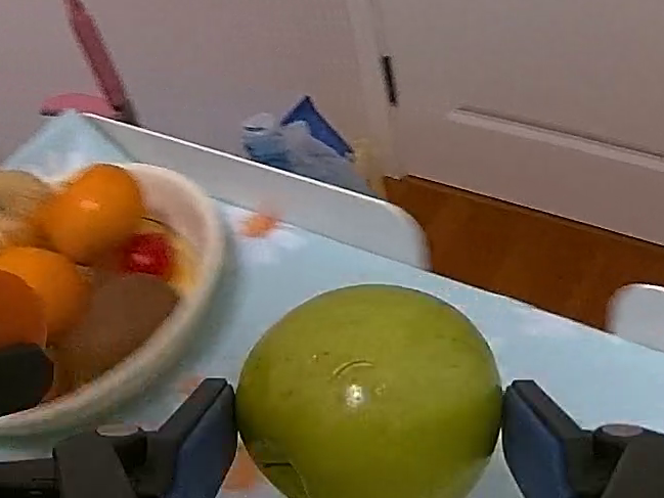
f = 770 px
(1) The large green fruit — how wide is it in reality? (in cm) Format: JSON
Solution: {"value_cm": 4.6}
